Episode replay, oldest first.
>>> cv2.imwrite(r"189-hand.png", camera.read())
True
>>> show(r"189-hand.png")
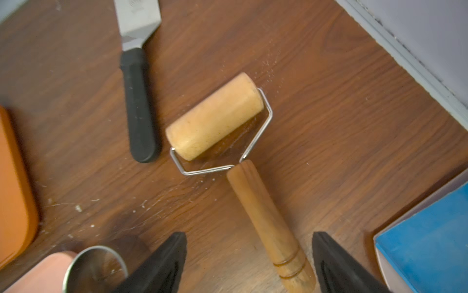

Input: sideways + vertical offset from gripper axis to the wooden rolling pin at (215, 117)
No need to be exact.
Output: Left 24 millimeters; up 41 millimeters.
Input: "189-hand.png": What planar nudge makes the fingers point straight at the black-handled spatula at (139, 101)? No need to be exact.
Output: Left 123 millimeters; up 44 millimeters.
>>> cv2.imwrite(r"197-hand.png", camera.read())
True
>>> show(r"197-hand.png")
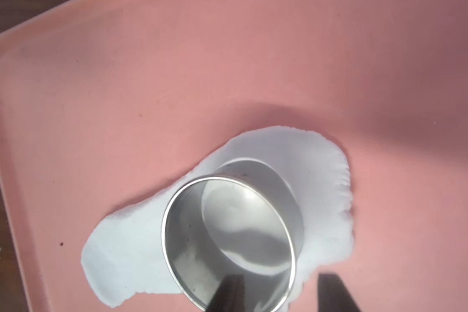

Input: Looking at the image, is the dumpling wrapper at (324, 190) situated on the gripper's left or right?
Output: Right.
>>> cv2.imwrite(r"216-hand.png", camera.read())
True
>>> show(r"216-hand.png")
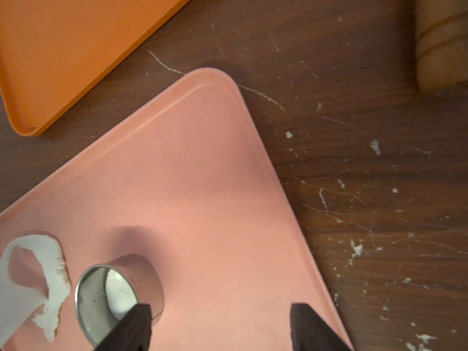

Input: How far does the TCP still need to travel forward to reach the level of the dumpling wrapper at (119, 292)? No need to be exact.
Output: 86 millimeters.
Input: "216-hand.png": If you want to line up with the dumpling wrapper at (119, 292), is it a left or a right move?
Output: Left.
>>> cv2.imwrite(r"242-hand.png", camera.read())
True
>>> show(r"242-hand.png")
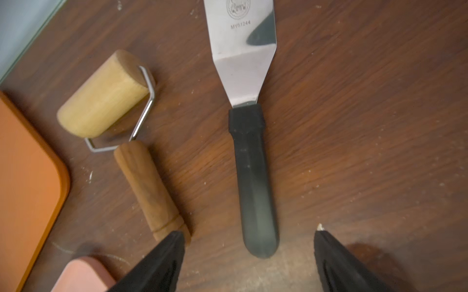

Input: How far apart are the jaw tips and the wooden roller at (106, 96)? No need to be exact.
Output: 170 millimeters.
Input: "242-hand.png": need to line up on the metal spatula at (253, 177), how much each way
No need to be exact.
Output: Right 13 millimeters; up 2 millimeters.
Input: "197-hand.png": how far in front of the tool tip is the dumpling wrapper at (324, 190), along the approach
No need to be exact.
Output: 71 millimeters.
